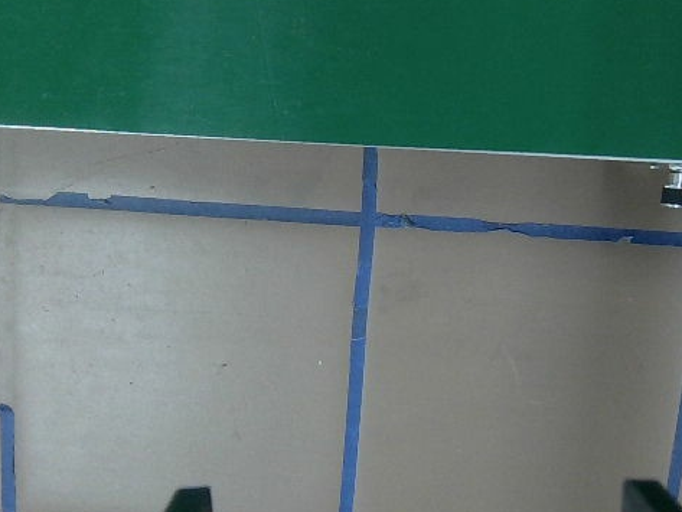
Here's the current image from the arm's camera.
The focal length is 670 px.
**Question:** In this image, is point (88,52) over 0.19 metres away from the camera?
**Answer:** Yes.

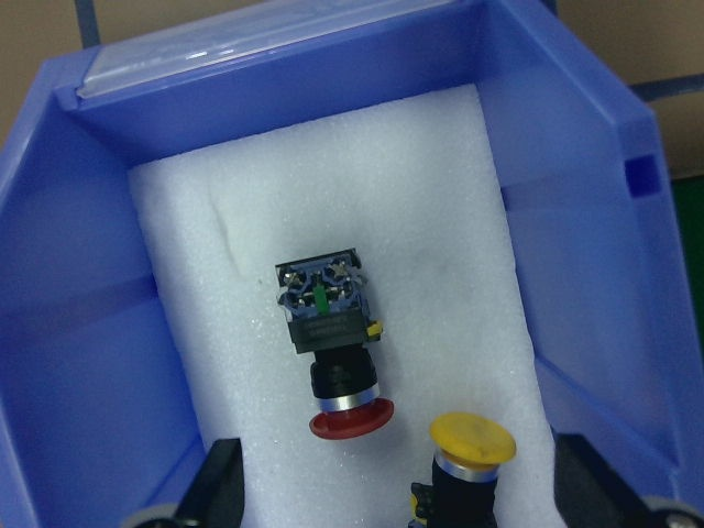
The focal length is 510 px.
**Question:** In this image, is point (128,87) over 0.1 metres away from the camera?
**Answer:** Yes.

